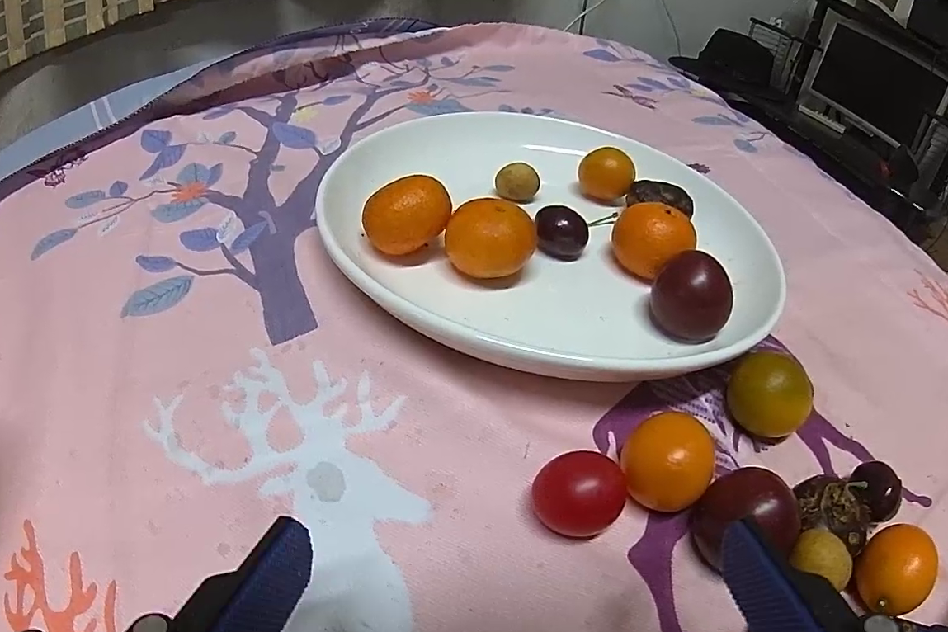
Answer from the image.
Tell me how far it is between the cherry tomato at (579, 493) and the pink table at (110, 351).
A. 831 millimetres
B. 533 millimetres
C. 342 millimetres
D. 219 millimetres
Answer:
D
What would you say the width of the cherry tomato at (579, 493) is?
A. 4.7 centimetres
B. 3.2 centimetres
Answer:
B
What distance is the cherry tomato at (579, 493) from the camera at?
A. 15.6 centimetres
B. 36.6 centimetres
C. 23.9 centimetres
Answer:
A
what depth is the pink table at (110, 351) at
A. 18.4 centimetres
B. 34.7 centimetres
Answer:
A
